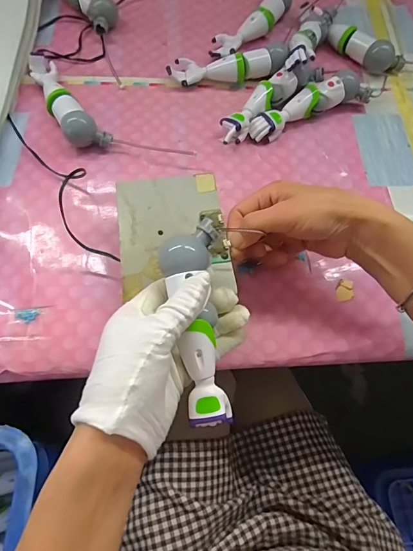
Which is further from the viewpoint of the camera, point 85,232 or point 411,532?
point 411,532

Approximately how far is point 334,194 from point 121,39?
394 millimetres

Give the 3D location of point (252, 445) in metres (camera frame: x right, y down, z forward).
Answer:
(0.060, 0.220, 0.495)

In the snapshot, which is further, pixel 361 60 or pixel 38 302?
pixel 361 60

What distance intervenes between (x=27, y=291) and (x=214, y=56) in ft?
1.202

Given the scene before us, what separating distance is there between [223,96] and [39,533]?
462mm

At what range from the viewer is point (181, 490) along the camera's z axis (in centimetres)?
40.7

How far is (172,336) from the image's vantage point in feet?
0.789

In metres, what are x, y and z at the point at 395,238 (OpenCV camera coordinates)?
(0.142, -0.028, 0.287)

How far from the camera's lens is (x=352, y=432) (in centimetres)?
106.9

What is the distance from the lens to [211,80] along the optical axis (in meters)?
0.472

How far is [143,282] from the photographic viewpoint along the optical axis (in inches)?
12.32

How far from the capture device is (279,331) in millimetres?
355

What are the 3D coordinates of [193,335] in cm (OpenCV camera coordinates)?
(-0.9, 4.1, 26.2)

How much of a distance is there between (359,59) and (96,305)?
0.451m

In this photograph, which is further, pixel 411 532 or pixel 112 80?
pixel 411 532

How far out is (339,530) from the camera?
409mm

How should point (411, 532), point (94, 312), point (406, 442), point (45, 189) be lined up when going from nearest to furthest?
point (94, 312)
point (45, 189)
point (411, 532)
point (406, 442)

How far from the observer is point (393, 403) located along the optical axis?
102.8 cm

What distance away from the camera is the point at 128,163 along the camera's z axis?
16.67 inches

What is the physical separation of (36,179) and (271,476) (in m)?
0.441

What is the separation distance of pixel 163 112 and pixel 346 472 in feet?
1.633

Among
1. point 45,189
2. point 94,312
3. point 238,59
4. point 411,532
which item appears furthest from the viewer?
point 411,532
